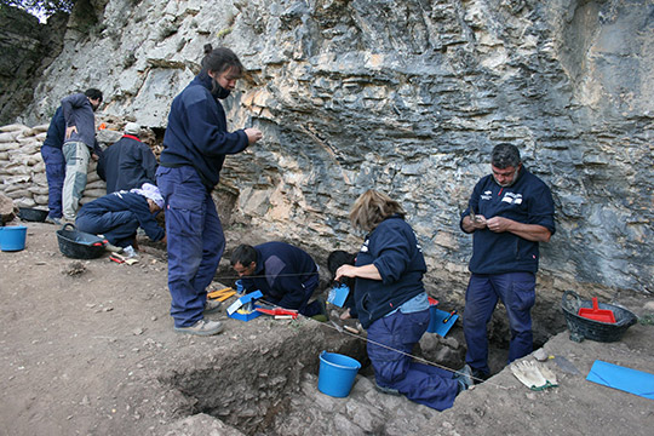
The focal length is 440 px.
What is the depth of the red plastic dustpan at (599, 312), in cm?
350.2
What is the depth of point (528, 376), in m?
2.840
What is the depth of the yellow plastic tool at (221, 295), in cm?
429.7
